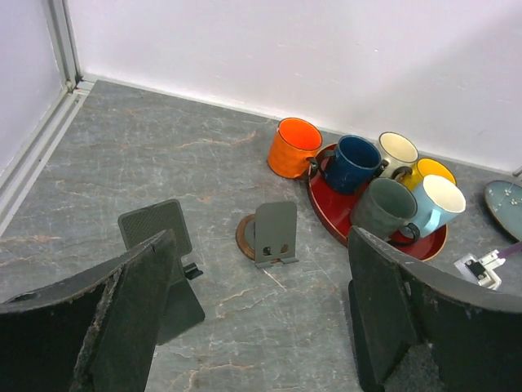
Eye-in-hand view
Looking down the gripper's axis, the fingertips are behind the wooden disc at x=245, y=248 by 17.8 centimetres.
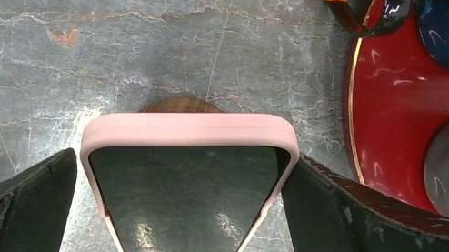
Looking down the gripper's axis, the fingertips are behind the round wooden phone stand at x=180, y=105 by 7.9 centimetres.
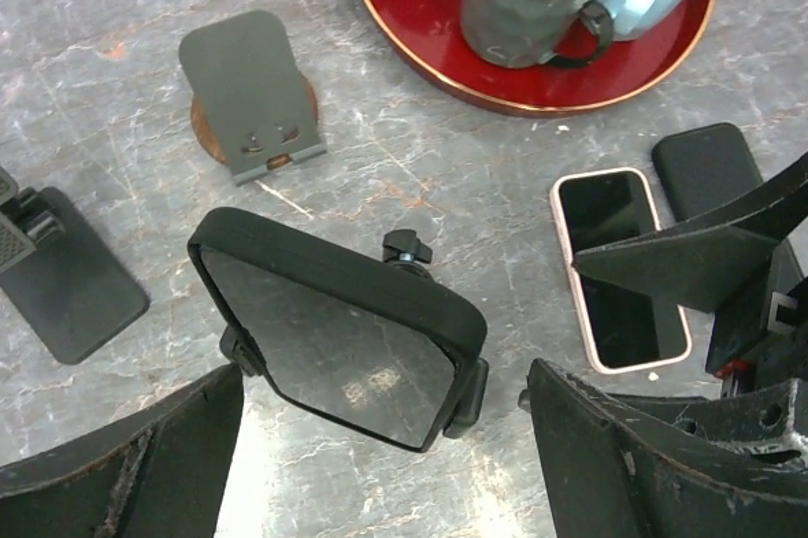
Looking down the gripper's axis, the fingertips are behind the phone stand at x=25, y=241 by 13.5 centimetres.
